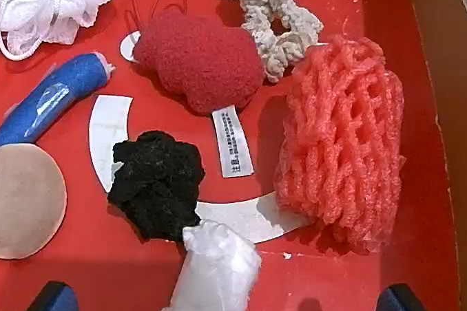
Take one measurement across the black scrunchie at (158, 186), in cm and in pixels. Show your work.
Actual span: about 3.4 cm
Opposite edges: (112, 181), (198, 192)
Span in the image = sqrt((198 - 112)^2 + (192 - 181)^2) = 87 px
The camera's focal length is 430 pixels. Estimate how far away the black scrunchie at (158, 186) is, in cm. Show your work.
Depth = focal length * actual span / span in the image = 430 * 3.4 / 87 = 16.8 cm
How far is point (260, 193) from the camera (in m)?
0.187
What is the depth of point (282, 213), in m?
0.180
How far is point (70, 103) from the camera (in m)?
0.217
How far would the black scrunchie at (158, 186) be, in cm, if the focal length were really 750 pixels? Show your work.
Depth = focal length * actual span / span in the image = 750 * 3.4 / 87 = 29.3 cm
